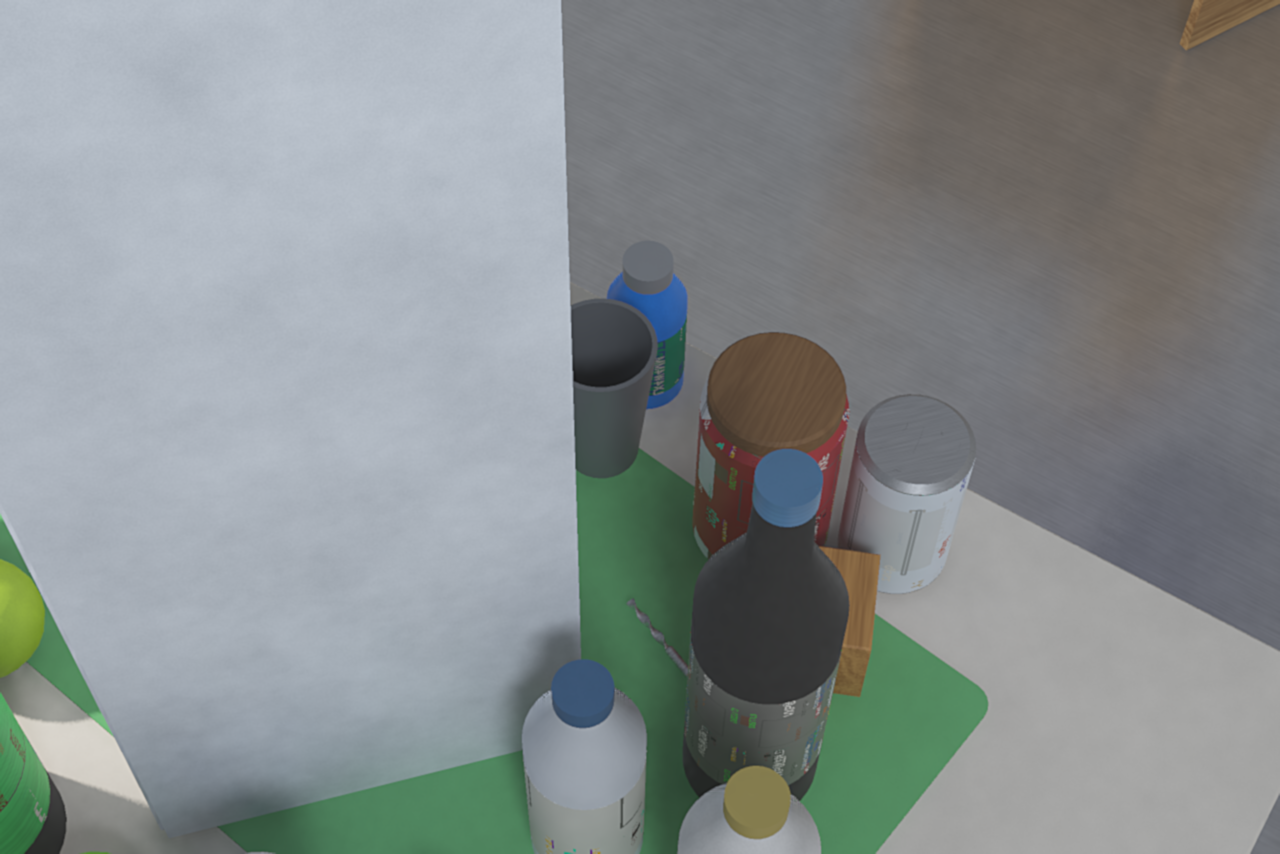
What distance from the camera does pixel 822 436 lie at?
3.507 feet

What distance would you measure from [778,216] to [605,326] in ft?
4.574

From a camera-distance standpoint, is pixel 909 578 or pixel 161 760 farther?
pixel 909 578

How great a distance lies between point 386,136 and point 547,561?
32.3 centimetres

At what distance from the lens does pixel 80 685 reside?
45.17 inches

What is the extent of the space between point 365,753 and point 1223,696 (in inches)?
19.32

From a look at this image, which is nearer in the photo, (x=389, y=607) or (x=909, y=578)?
(x=389, y=607)

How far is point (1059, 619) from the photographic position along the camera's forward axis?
118.0 centimetres

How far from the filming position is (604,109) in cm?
263.9

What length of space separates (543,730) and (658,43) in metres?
1.857

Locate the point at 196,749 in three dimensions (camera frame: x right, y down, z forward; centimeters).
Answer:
(-22.6, 16.4, 101.9)

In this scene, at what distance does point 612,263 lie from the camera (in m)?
2.500

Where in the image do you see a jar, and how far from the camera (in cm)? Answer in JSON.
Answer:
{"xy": [760, 419], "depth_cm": 107.0}

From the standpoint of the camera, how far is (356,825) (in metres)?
1.103

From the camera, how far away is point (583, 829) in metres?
1.014

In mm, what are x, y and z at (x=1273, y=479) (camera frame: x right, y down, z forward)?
(740, 61, 2338)

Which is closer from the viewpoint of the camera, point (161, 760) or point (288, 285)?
point (288, 285)

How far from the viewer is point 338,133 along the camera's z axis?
674 millimetres
